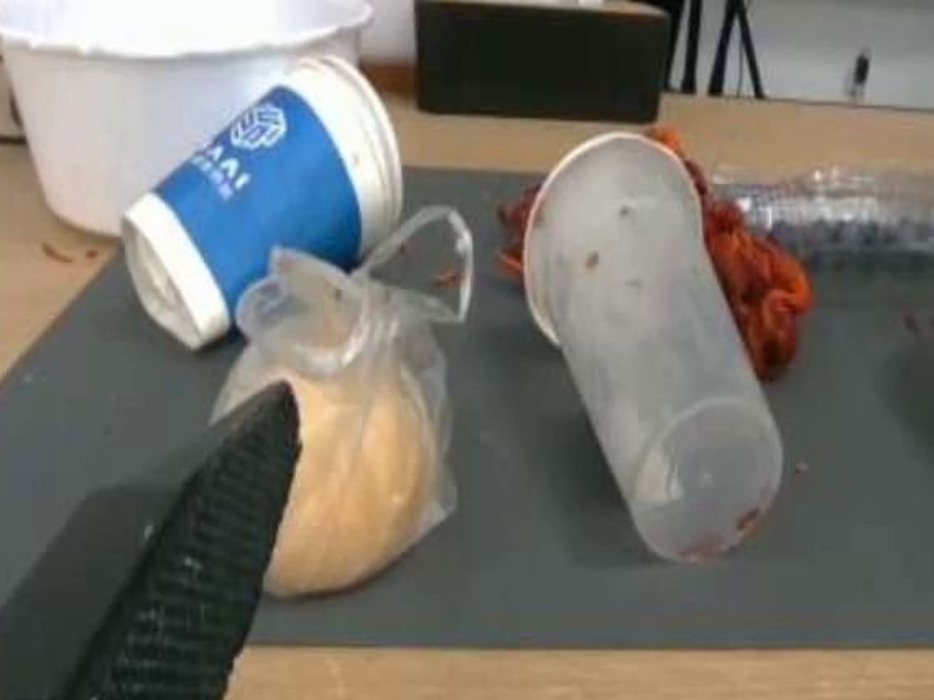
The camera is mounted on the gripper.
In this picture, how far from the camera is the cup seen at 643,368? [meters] ~0.286 m
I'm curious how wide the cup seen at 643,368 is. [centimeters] ~6.6 cm
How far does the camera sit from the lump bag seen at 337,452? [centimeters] ~25.8 cm
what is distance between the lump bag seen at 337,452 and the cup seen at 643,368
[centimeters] ~10.7 cm
